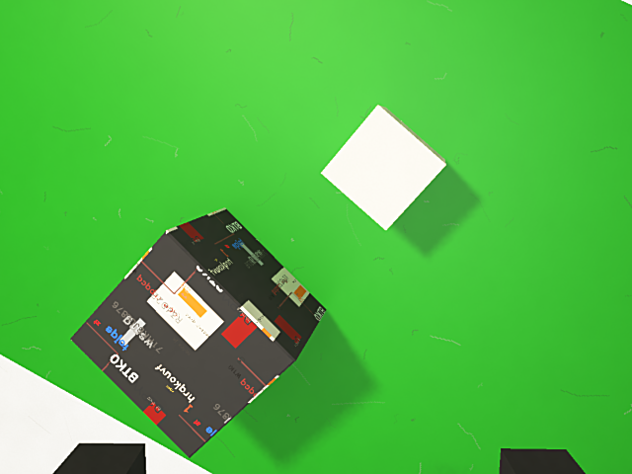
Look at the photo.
Question: Can you tell how far the box located at (199,327) is from the camera? Tell me briefly.
Answer: I'd estimate 21.1 cm.

Question: depth check: the spot at pixel (574,176) beyond the spot at pixel (54,27)?
Answer: No

Question: Along the viewing direction, how far away is the block located at (383,166)? Tell me briefly.
Answer: Maybe 20.9 cm.

Question: Is the spot at pixel (448,281) less than 10 cm away from where the picture was taken?
Answer: No

Question: Tell me the distance from the viewpoint to the spot at pixel (573,73). Tell me briefly.
Answer: I'd estimate 21.9 cm.

Question: What's the depth of the spot at pixel (310,281) in this frame? Tell me briefly.
Answer: Close to 26.2 cm.

